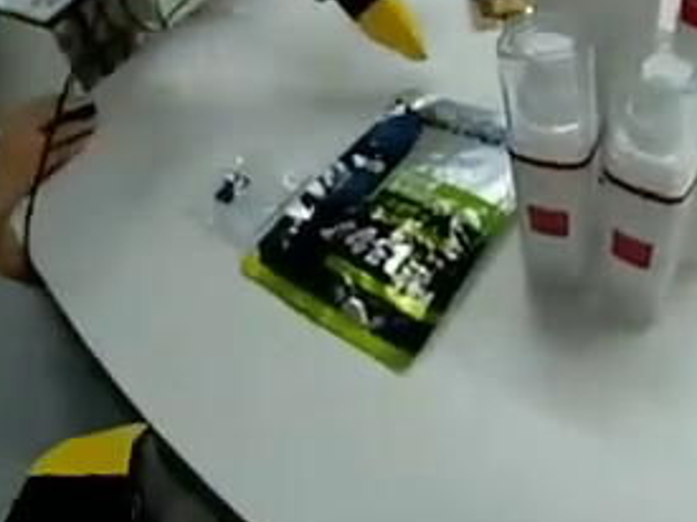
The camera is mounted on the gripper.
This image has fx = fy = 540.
Query: Work out how far point (609, 262) is from the camera's viewpoint. Use centimetres.
Result: 17.8 cm
Query: Is the distance from the camera to point (305, 318) smaller than the distance from the camera to point (178, 181)?
Result: yes
Query: Taking 49 cm as the threshold, is point (44, 325) beyond it from the camera?
Result: no
Query: What is the depth value of point (662, 439) (centimetres)?
Result: 17.0 cm
Query: How far is point (325, 429) from where the picture was taken (centimetres)?
Result: 22.4 cm
Query: Is the gap between the camera and point (166, 315) smaller than 64 cm?
Result: yes
Query: Roughly how far is point (44, 325) from point (166, 315) in the actual scene (centimetres)?
Result: 11.4 cm
